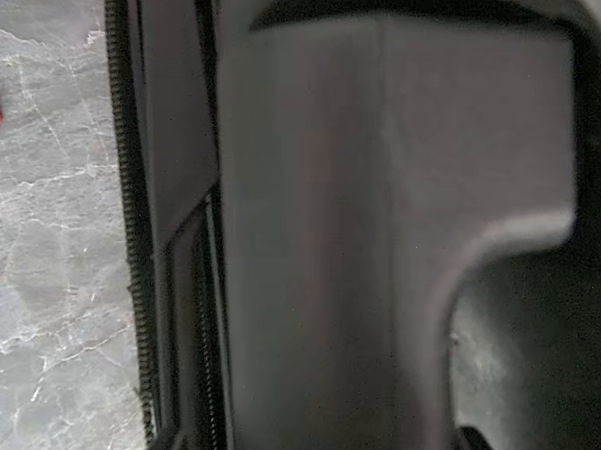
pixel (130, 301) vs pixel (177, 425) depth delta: 13.9 cm
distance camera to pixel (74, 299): 23.5 cm
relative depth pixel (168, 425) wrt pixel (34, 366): -13.2 cm
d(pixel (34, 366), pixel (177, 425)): 16.1 cm
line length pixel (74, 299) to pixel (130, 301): 2.3 cm
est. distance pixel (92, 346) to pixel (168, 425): 15.3 cm
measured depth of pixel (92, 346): 23.8 cm
